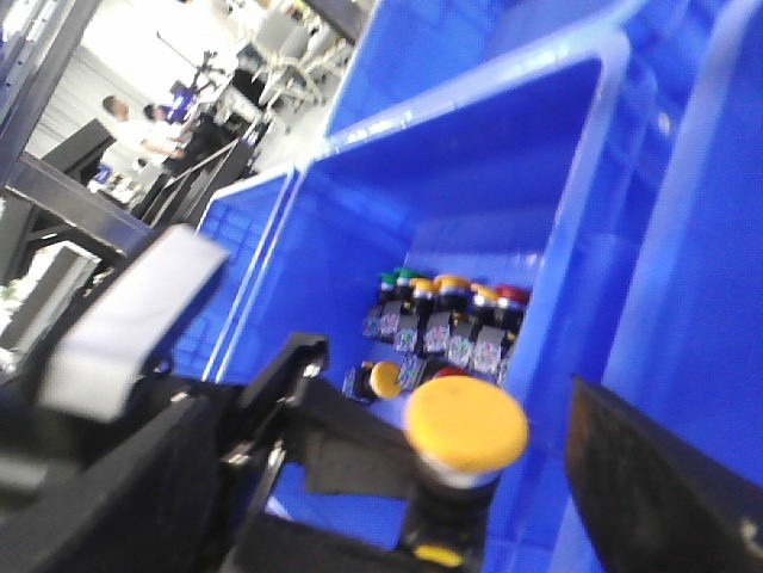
If the jaws kept going straight ahead, would they pass within 50 millimeters of the held yellow button seen at <469, 427>?

yes

